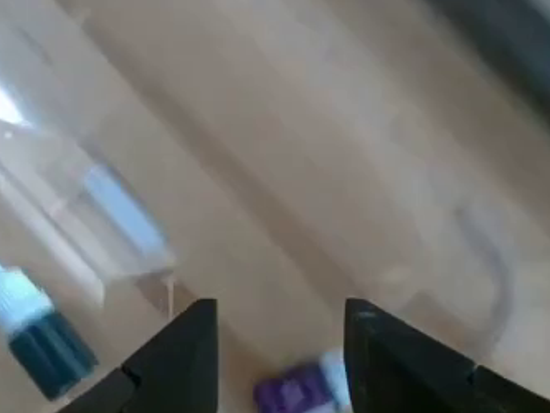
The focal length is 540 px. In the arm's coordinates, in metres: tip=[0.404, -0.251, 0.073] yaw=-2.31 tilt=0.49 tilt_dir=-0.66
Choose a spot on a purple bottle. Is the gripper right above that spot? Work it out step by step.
Purple bottle: pixel (296, 397)
Spot straight below the gripper: (275, 310)
Error right in the picture ≈ 0.007 m
Error up in the picture ≈ -0.026 m
Picture right, in the arm's axes = (cos(yaw), sin(yaw)) = (cos(-2.31), sin(-2.31)) = (-0.674, -0.739)
Picture up, in the arm's axes = (-sin(yaw), cos(yaw)) = (0.739, -0.674)
Move = error right × picture right + error up × picture up = 0.007 × (-0.674, -0.739) + (-0.026) × (0.739, -0.674) = (-0.024, 0.012) m
Target = tip + move = (0.404, -0.251) + (-0.024, 0.012) = (0.380, -0.239) m
Length of the move = √((-0.024)² + 0.012²) = 0.027 m
Lined up (within 0.02 m)? 0.027 ≥ 0.02, so no
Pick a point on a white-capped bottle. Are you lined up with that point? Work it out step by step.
White-capped bottle: pixel (28, 334)
Spot straight below the gripper: (275, 310)
Error right in the picture ≈ -0.074 m
Error up in the picture ≈ -0.006 m
Picture right, in the arm's axes = (cos(yaw), sin(yaw)) = (cos(-2.31), sin(-2.31)) = (-0.674, -0.739)
Picture up, in the arm's axes = (-sin(yaw), cos(yaw)) = (0.739, -0.674)
Move = error right × picture right + error up × picture up = -0.074 × (-0.674, -0.739) + (-0.006) × (0.739, -0.674) = (0.045, 0.059) m
Target = tip + move = (0.404, -0.251) + (0.045, 0.059) = (0.449, -0.192) m
Length of the move = √(0.045² + 0.059²) = 0.074 m
Lined up (within 0.02 m)? 0.074 ≥ 0.02, so no
